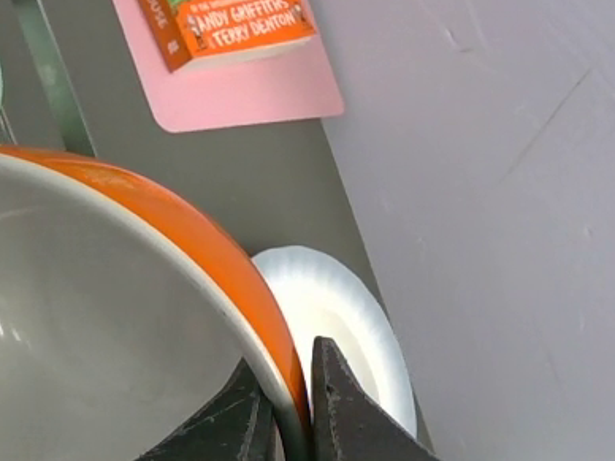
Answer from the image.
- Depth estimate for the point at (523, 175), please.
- From the viewpoint of this photo, the point at (523, 175) is 49.1 centimeters away.
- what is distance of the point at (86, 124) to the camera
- In camera coordinates, the point at (86, 124) has a depth of 35.0 centimeters.
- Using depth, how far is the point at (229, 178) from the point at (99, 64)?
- A straight line from the point at (229, 178) to the point at (99, 64) would be 10.8 centimeters long.
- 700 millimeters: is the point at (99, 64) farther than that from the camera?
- no
